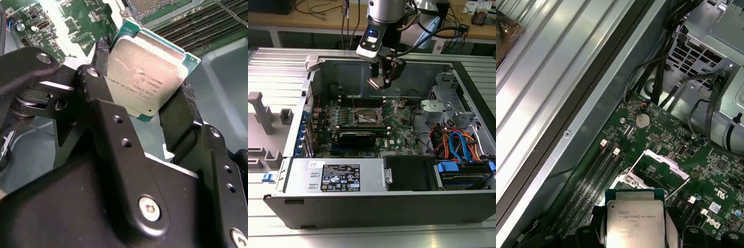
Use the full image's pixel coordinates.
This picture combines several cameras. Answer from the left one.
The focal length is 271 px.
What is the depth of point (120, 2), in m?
0.248
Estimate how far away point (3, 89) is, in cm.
8.3
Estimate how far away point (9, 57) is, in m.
0.097
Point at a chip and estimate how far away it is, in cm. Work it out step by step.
Location: (144, 74)
Edges: (109, 54), (173, 91)
Apparent size = √((173 − 109)² + (91 − 54)²) = 74 px
True size ≈ 4.2 cm
Distance from the camera = focal length × true size ÷ apparent size = 271 × 4.2 ÷ 74 = 15.4 cm
